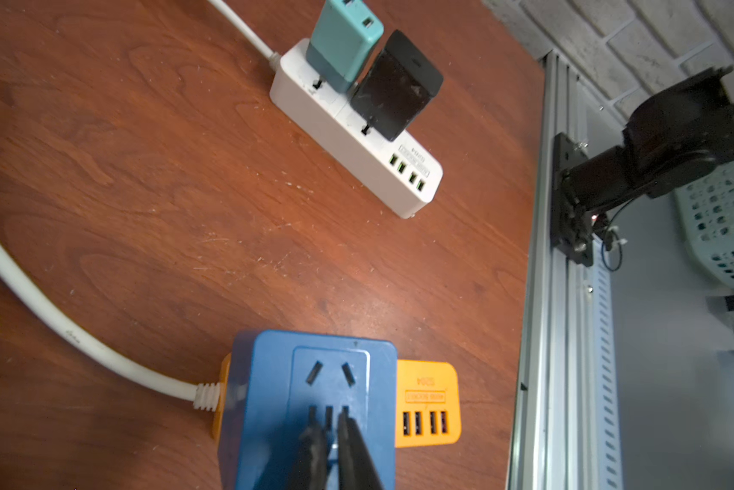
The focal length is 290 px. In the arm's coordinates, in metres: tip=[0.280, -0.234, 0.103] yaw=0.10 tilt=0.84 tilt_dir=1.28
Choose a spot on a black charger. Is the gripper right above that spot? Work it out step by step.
Black charger: at (396, 84)
Spot straight below the gripper: (334, 425)
Error right in the image ≈ 0.060 m
Error up in the image ≈ 0.188 m
Image right, in the arm's axes = (cos(yaw), sin(yaw)) = (cos(0.10), sin(0.10)) = (0.995, 0.100)
Image up, in the arm's axes = (-sin(yaw), cos(yaw)) = (-0.100, 0.995)
Move = error right × image right + error up × image up = 0.060 × (0.995, 0.100) + 0.188 × (-0.100, 0.995) = (0.041, 0.193) m
Goal = tip + move = (0.280, -0.234) + (0.041, 0.193) = (0.321, -0.041) m
Length of the move = √(0.041² + 0.193²) = 0.197 m
Lined up (within 0.02 m)? 0.197 ≥ 0.02, so no
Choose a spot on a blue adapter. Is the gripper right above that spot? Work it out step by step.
Blue adapter: at (270, 400)
Spot straight below the gripper: (334, 425)
Error right in the image ≈ -0.022 m
Error up in the image ≈ 0.008 m
Image right, in the arm's axes = (cos(yaw), sin(yaw)) = (cos(0.10), sin(0.10)) = (0.995, 0.100)
Image up, in the arm's axes = (-sin(yaw), cos(yaw)) = (-0.100, 0.995)
Move = error right × image right + error up × image up = -0.022 × (0.995, 0.100) + 0.008 × (-0.100, 0.995) = (-0.023, 0.006) m
Goal = tip + move = (0.280, -0.234) + (-0.023, 0.006) = (0.257, -0.228) m
Length of the move = √((-0.023)² + 0.006²) = 0.024 m
Lined up (within 0.02 m)? 0.024 ≥ 0.02, so no
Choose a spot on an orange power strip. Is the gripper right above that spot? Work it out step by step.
Orange power strip: at (426, 387)
Spot straight below the gripper: (334, 425)
Error right in the image ≈ 0.095 m
Error up in the image ≈ 0.001 m
Image right, in the arm's axes = (cos(yaw), sin(yaw)) = (cos(0.10), sin(0.10)) = (0.995, 0.100)
Image up, in the arm's axes = (-sin(yaw), cos(yaw)) = (-0.100, 0.995)
Move = error right × image right + error up × image up = 0.095 × (0.995, 0.100) + 0.001 × (-0.100, 0.995) = (0.094, 0.010) m
Goal = tip + move = (0.280, -0.234) + (0.094, 0.010) = (0.374, -0.224) m
Length of the move = √(0.094² + 0.010²) = 0.095 m
Lined up (within 0.02 m)? 0.095 ≥ 0.02, so no
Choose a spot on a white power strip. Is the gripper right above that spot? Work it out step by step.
White power strip: at (356, 141)
Spot straight below the gripper: (334, 425)
Error right in the image ≈ 0.048 m
Error up in the image ≈ 0.167 m
Image right, in the arm's axes = (cos(yaw), sin(yaw)) = (cos(0.10), sin(0.10)) = (0.995, 0.100)
Image up, in the arm's axes = (-sin(yaw), cos(yaw)) = (-0.100, 0.995)
Move = error right × image right + error up × image up = 0.048 × (0.995, 0.100) + 0.167 × (-0.100, 0.995) = (0.031, 0.171) m
Goal = tip + move = (0.280, -0.234) + (0.031, 0.171) = (0.311, -0.063) m
Length of the move = √(0.031² + 0.171²) = 0.174 m
Lined up (within 0.02 m)? 0.174 ≥ 0.02, so no
